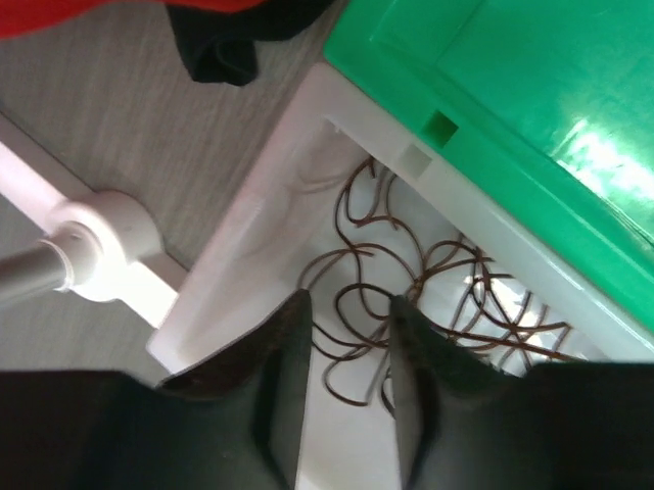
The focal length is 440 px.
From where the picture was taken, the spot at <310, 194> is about 15.8 cm away.
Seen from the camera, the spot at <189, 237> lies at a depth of 24.5 cm.
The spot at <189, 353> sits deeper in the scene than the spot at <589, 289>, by 6.3 cm.
